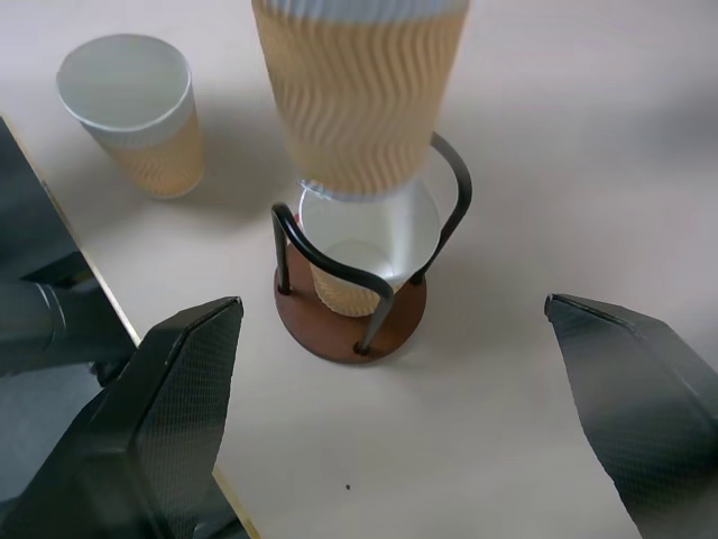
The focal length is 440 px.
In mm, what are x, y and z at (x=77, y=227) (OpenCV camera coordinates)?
(-188, -29, 301)

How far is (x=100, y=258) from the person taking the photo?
29.5cm

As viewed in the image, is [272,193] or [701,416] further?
[272,193]

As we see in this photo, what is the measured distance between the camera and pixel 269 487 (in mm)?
256

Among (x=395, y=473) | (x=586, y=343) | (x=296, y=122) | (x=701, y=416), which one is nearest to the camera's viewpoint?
(x=701, y=416)

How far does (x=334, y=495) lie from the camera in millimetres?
259

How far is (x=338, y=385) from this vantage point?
0.919 feet

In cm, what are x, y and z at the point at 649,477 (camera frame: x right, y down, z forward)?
(4.7, 3.3, 6.9)

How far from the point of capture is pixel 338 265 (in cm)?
18.6

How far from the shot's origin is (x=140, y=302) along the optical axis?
11.30 inches

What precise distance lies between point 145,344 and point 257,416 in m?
0.212

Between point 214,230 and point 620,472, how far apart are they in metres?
0.284

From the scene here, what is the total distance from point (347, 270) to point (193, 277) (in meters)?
0.154

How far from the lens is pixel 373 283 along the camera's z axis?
0.183 metres

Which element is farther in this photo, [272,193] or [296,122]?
[272,193]

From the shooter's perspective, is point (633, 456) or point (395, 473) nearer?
point (633, 456)

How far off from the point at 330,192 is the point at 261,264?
6.25 inches

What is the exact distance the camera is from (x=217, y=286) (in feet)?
0.973

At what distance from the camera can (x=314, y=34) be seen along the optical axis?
0.105 m

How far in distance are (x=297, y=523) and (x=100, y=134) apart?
247mm

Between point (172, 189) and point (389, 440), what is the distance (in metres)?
0.219

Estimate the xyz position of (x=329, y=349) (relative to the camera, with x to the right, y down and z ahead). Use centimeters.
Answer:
(-1.5, 5.1, 28.3)

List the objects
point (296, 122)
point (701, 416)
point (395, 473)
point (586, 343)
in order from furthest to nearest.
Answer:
point (395, 473) → point (296, 122) → point (586, 343) → point (701, 416)
